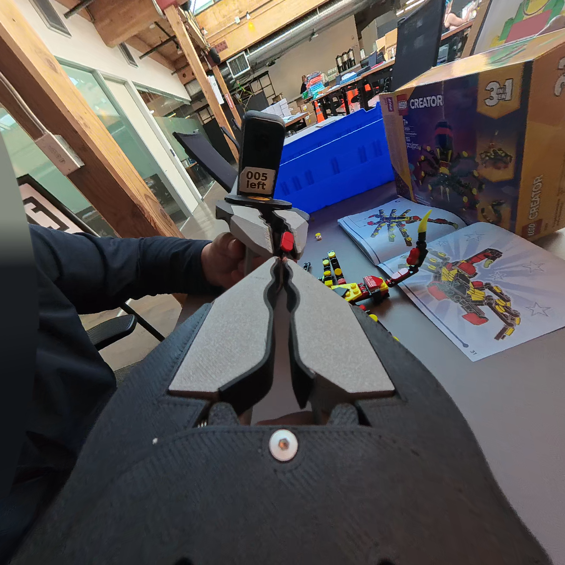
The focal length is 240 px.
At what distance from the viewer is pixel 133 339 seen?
1859 mm

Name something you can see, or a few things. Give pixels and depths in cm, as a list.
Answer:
- blue bin (330,162): 39.7 cm

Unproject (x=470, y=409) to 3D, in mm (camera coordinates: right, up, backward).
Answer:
(111, -75, -140)

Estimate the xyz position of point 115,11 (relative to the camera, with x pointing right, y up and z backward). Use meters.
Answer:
(-2.598, 4.211, -3.681)

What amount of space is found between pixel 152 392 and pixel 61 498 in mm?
23

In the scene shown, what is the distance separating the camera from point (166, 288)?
39.4 cm

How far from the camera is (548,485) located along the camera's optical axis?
10.9 cm

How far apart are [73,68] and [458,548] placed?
508.7cm

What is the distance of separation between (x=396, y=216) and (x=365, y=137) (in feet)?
0.504

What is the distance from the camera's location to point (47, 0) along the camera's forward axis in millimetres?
2963

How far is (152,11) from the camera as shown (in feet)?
12.191

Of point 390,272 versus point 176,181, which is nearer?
point 390,272

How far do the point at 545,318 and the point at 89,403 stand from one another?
48.2 cm

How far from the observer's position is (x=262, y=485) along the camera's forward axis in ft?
0.145

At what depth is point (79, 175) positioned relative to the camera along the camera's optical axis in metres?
0.907

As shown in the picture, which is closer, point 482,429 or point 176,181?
point 482,429

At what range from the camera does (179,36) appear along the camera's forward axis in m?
3.925

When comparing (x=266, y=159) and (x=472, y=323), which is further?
(x=266, y=159)
